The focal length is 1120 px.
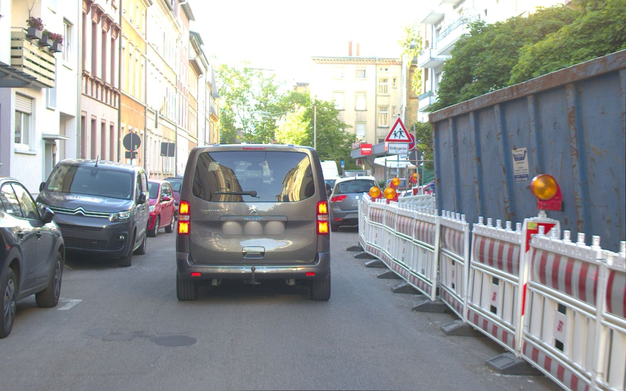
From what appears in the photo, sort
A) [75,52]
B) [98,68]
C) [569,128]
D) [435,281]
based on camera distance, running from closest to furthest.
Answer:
[569,128] → [435,281] → [75,52] → [98,68]

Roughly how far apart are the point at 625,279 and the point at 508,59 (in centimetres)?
1713

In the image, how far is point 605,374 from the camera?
662cm

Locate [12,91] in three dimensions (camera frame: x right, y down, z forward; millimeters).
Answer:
(-6830, -2279, 25609)

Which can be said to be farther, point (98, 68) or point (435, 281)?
point (98, 68)

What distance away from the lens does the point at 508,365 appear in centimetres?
886

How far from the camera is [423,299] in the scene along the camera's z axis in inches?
563

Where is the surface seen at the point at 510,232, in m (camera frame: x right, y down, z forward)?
(1.65, 0.34, 9.23)

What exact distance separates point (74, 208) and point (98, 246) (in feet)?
2.48

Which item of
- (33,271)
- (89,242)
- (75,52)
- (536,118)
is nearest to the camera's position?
(536,118)

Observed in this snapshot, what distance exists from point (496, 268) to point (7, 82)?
14898 mm

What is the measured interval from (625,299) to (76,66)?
29667 millimetres

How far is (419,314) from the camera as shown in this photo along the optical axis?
12.6m

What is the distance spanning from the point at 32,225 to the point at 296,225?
2988 millimetres

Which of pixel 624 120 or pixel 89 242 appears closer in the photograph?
pixel 624 120

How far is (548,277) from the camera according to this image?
335 inches

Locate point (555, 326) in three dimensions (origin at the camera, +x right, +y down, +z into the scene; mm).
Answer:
(1797, 984, 8207)

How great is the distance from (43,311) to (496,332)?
5413 mm

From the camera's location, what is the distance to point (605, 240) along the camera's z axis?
832cm

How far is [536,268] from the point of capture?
8812 millimetres

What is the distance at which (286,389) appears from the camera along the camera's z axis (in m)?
7.78

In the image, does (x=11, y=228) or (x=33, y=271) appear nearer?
(x=11, y=228)

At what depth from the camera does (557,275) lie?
325 inches
